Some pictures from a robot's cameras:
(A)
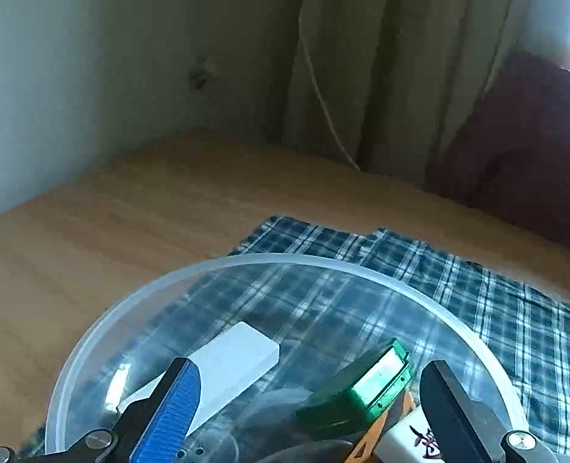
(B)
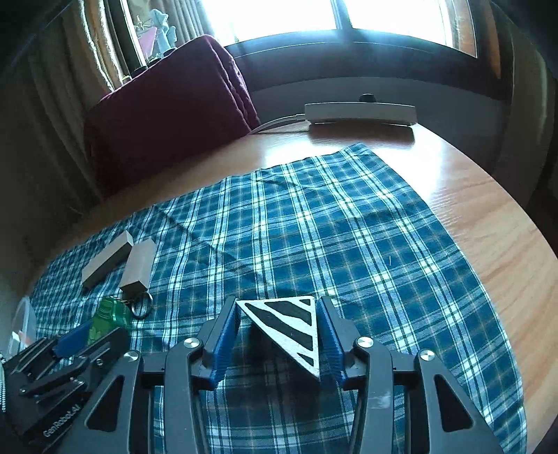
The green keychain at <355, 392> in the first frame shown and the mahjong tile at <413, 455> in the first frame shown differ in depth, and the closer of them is the mahjong tile.
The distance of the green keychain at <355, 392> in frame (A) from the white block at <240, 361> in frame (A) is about 7.3 cm.
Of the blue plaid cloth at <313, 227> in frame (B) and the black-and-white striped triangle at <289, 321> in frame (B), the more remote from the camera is the blue plaid cloth.
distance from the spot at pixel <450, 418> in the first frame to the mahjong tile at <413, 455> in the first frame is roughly 4.6 cm
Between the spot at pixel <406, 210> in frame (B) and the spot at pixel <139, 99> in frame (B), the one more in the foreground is the spot at pixel <406, 210> in frame (B).
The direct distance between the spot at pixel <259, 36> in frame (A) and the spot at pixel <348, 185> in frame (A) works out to 36.0 cm.
